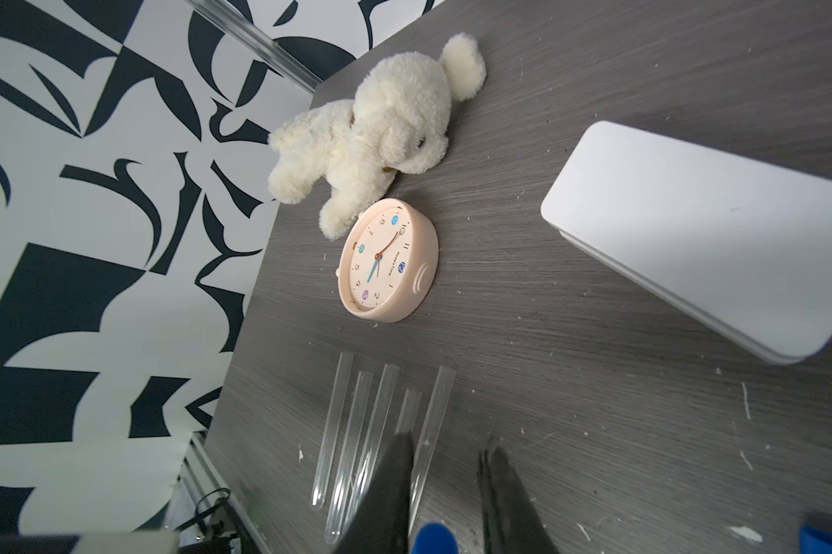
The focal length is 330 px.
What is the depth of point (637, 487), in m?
0.192
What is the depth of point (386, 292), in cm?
32.9
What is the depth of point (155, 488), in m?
0.575
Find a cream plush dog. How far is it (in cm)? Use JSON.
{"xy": [363, 138], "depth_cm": 30.9}
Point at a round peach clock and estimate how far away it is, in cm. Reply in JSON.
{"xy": [389, 253], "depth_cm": 33.7}
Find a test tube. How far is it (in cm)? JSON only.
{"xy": [327, 450], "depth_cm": 36.1}
